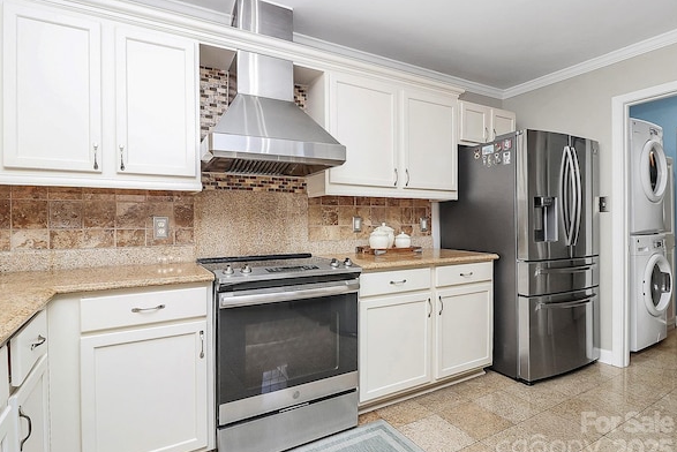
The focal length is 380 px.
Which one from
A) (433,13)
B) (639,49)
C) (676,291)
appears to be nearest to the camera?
(433,13)

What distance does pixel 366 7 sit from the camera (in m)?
2.36

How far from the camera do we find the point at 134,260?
211 cm

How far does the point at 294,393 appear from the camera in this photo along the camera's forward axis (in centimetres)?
192

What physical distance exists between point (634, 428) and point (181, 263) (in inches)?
107

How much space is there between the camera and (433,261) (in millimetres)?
2462

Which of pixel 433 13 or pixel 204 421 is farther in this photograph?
pixel 433 13

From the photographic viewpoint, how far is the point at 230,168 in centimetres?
228

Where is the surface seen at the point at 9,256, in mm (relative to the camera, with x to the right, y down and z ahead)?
(-1633, 152, 1833)

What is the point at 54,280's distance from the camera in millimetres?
1577

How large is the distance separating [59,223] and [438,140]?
8.29ft

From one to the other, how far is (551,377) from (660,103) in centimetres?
331

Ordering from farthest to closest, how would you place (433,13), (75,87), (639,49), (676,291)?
(676,291), (639,49), (433,13), (75,87)

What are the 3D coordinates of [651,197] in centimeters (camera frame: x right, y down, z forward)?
(269, -24, 330)

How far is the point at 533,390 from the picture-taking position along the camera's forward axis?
8.46ft

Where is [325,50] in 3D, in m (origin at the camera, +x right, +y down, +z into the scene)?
(-0.10, -1.31, 2.84)

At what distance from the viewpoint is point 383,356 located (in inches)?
89.7

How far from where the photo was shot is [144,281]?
1592 mm

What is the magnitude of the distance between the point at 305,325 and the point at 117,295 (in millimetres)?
892

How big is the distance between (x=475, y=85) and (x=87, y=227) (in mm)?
3461

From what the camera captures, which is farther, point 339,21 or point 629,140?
point 629,140

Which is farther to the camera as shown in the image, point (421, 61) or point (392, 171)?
point (421, 61)

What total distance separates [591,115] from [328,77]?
2302 mm
